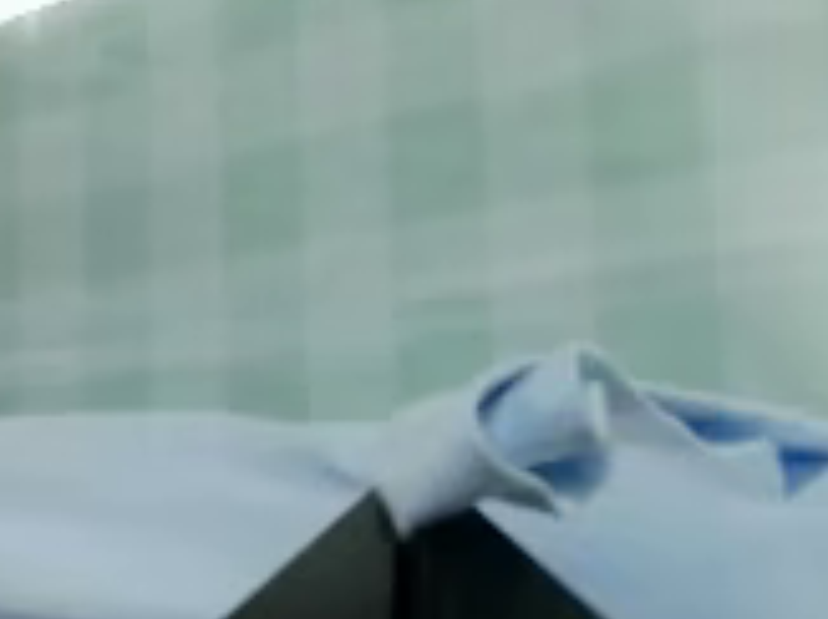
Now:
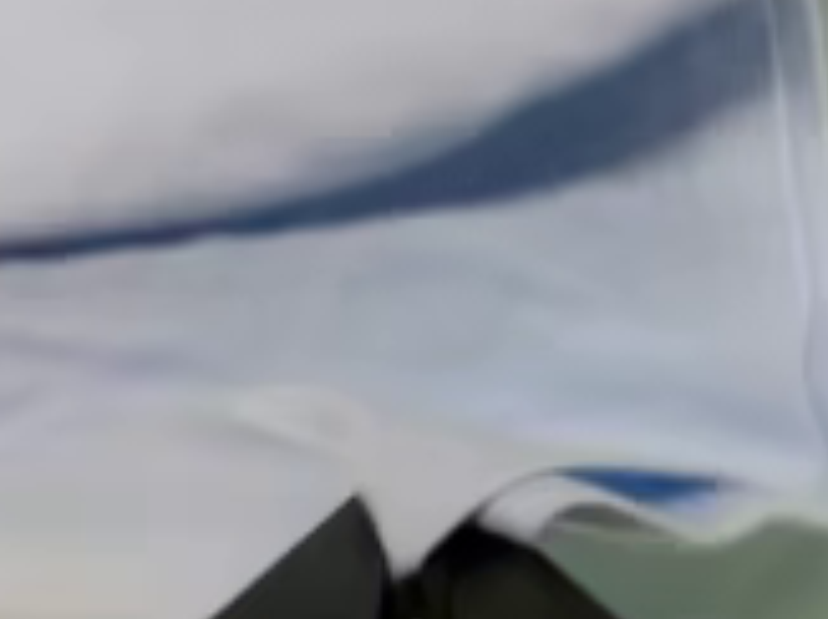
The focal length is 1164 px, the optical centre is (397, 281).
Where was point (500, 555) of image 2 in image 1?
on the gripper
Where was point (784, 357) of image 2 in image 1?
out of view
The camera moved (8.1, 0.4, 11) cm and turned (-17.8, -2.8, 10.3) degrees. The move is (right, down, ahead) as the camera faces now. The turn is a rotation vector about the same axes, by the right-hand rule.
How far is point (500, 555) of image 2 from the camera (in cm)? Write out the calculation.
In image 1: it moves with the camera, so can't triangulate
Depth by eye ~ 15.8 cm
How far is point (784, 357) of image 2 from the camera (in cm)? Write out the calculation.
In image 1: out of view, so can't triangulate
Depth by eye ~ 24.0 cm
